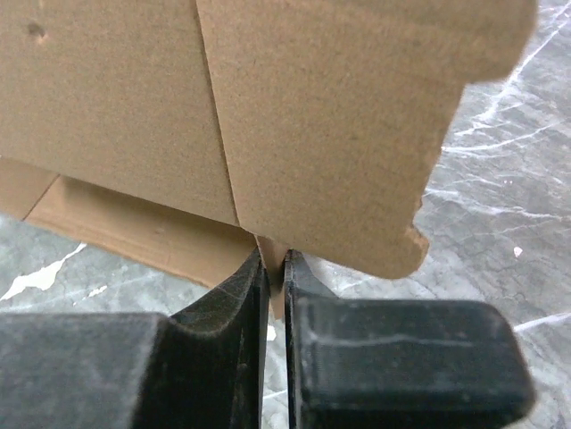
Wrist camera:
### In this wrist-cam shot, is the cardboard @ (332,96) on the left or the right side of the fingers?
Easy: right.

